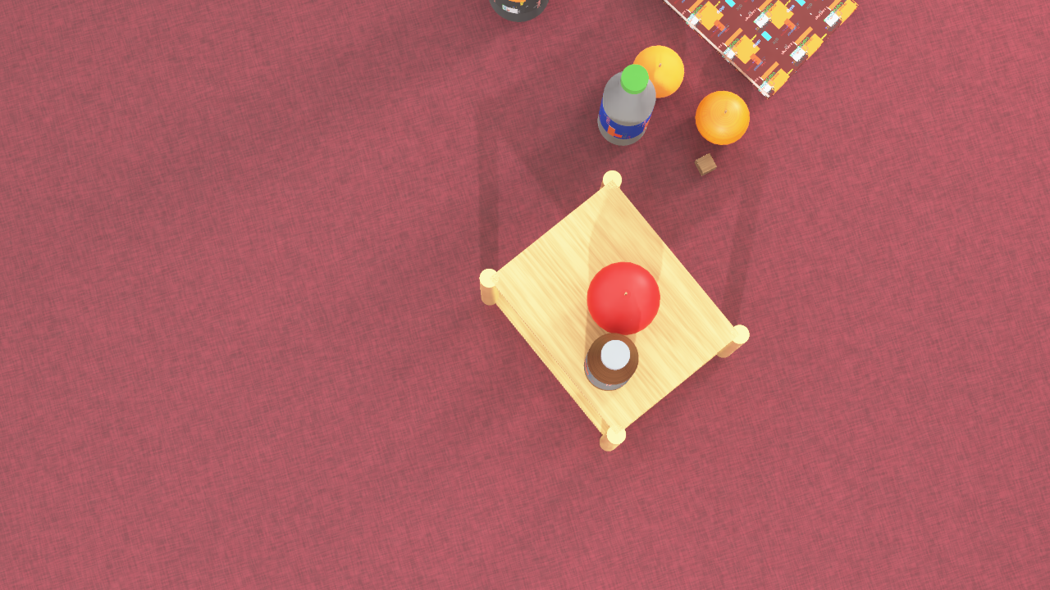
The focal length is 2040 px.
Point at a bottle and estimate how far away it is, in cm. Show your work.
Location: (627, 106)
Opposite edges: (602, 96), (651, 113)
Apparent span = √((651 - 602)² + (113 - 96)²) = 52 px
Actual span ≈ 5.9 cm
Distance from the camera = focal length · actual span / apparent span = 2040 · 5.9 / 52 = 231.5 cm
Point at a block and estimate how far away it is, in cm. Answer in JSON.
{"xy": [705, 165], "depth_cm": 243.0}
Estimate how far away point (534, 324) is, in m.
2.254
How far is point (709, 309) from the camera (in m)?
2.259
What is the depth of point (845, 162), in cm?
245.2
